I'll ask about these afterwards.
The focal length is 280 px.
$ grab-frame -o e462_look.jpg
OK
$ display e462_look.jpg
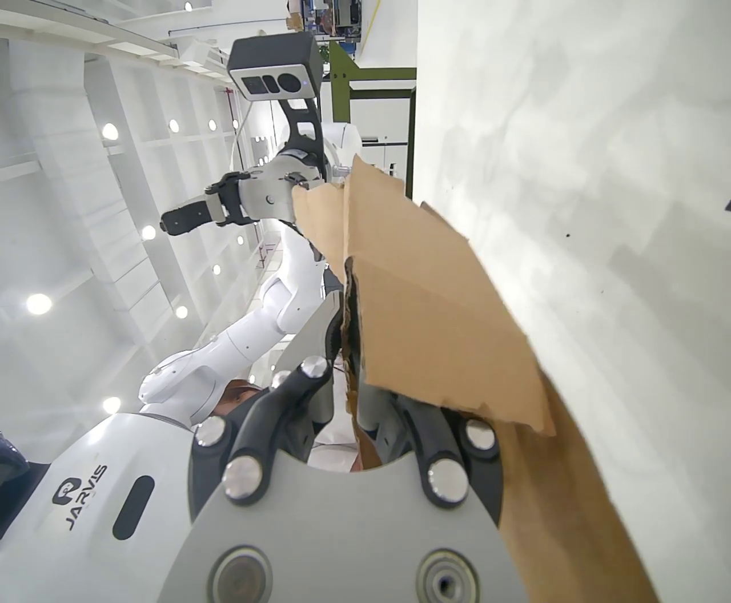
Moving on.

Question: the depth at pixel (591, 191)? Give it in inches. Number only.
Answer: 6.8

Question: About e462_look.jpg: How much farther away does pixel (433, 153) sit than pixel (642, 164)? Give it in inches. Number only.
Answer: 12.7

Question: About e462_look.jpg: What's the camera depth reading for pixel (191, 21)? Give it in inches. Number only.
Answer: 148.1

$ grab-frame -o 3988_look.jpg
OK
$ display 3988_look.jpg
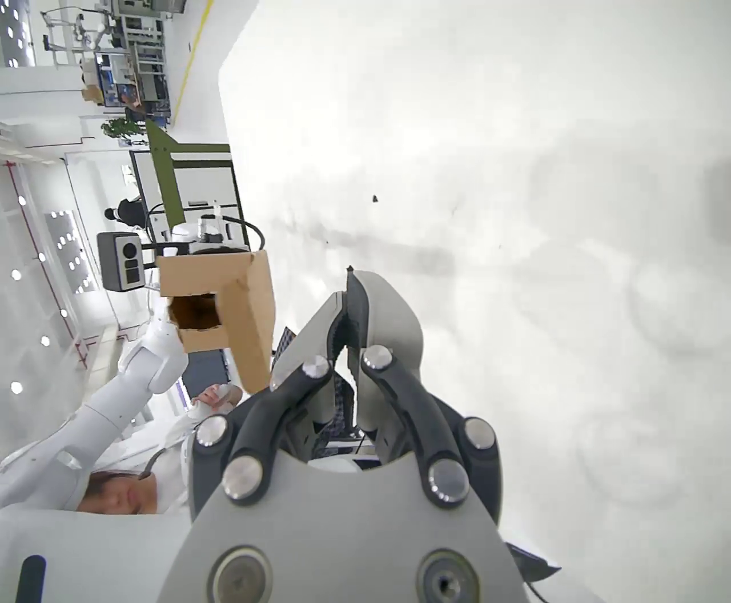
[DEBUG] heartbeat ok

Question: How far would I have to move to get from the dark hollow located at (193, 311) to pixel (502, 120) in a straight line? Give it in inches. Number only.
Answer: 11.5

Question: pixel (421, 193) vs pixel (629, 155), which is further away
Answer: pixel (421, 193)

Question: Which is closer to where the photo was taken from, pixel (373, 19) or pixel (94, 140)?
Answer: pixel (373, 19)

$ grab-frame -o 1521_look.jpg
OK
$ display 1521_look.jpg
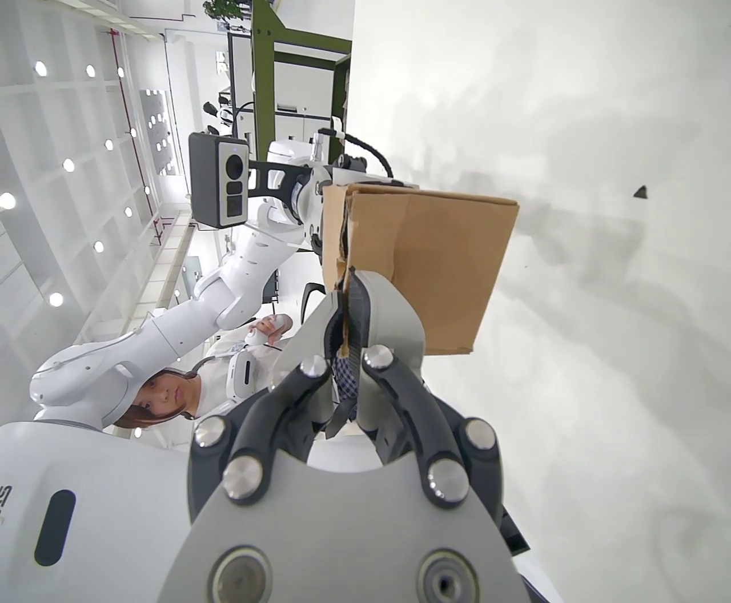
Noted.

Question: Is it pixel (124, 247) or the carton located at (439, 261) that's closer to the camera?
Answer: carton located at (439, 261)

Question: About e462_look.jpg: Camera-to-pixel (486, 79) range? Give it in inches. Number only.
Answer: 11.0

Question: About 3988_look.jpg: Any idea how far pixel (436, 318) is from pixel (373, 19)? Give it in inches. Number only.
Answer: 10.8

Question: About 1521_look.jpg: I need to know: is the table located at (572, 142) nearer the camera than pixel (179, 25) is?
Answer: yes

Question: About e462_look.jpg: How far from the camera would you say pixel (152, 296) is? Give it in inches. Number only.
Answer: 167.1

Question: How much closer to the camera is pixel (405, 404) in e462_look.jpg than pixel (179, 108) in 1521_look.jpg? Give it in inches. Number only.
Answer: 198.6

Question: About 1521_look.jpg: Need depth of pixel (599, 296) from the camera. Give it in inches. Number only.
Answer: 6.8

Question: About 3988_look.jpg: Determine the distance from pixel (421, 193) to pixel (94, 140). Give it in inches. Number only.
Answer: 270.2

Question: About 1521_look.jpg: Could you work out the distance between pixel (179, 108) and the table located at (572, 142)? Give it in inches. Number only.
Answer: 276.9

